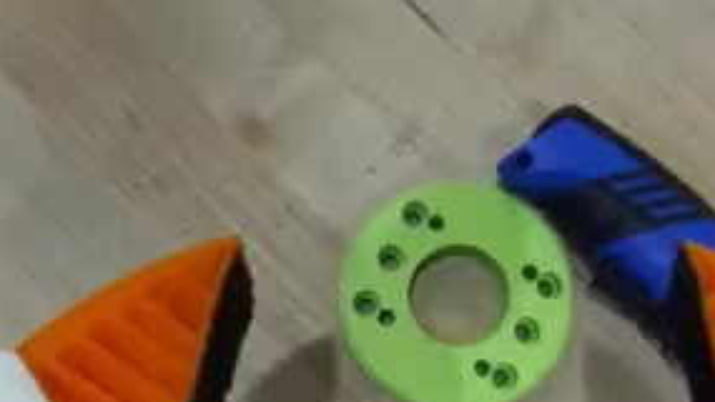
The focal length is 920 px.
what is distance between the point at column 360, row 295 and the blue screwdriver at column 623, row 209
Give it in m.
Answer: ~0.10 m
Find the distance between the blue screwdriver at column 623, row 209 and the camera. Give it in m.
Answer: ~0.33 m
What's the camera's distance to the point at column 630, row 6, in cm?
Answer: ~38 cm
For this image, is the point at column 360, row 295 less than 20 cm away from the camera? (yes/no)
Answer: no
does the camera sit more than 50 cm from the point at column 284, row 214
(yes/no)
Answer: no
